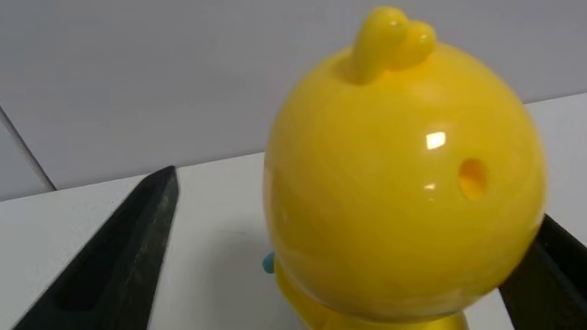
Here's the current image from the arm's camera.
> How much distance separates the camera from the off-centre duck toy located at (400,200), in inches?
about 2.6 inches
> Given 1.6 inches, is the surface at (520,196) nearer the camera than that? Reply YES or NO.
NO
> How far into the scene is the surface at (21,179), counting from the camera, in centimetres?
about 23.3 centimetres
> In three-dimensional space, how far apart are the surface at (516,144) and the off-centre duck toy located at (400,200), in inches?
about 0.8 inches
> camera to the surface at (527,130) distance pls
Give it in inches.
about 2.8 inches
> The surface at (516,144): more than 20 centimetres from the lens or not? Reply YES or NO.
NO
